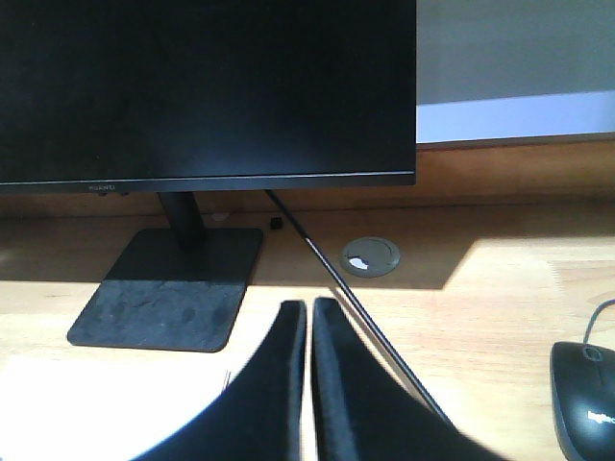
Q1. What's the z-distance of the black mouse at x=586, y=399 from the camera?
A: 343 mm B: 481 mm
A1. A

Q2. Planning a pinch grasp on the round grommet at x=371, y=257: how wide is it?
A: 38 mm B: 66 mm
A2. B

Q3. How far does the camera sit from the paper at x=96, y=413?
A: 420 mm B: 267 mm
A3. A

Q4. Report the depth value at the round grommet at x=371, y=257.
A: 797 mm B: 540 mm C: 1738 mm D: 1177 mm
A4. B

